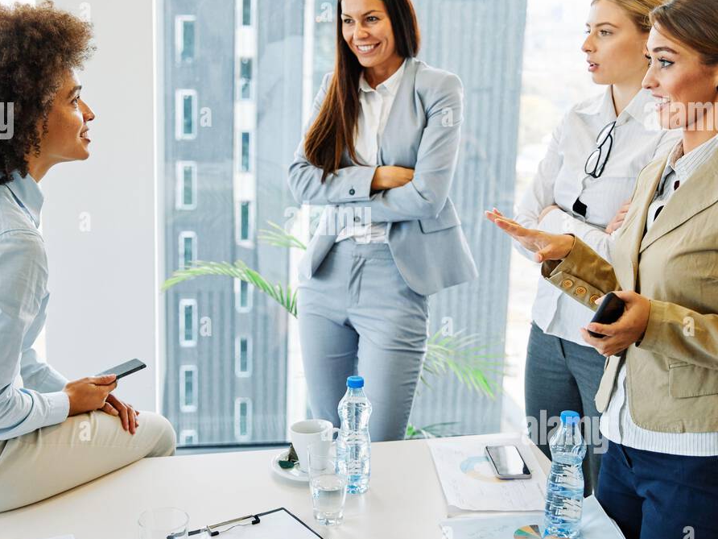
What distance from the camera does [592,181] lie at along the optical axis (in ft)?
7.74

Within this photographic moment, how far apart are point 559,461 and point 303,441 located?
0.52 meters

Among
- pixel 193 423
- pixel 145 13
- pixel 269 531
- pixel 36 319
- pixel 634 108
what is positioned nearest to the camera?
pixel 269 531

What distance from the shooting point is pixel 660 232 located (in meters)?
1.67

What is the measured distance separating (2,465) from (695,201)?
144 cm

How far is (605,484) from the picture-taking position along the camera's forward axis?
1.75 metres

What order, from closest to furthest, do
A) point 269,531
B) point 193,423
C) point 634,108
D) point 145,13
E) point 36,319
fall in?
point 269,531
point 36,319
point 634,108
point 145,13
point 193,423

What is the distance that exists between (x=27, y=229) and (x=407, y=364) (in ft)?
4.35

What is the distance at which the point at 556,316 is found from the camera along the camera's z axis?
2306 mm

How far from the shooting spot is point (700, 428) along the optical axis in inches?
61.8

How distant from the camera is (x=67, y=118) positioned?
191cm

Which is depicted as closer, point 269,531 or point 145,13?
point 269,531

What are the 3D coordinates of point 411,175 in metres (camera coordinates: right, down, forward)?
(0.16, -0.30, 2.57)

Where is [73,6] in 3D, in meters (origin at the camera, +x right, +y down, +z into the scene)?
(-1.06, -0.98, 2.99)

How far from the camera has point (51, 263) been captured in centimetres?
316

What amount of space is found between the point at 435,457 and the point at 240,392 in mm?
1921

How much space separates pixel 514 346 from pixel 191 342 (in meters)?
1.47

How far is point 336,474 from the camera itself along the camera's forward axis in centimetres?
156

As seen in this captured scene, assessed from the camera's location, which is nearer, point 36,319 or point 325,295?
point 36,319

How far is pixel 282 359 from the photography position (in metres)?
3.64

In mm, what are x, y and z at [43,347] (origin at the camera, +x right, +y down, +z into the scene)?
(-1317, 327, 3372)

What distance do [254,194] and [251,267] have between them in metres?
0.32

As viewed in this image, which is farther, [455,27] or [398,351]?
[455,27]
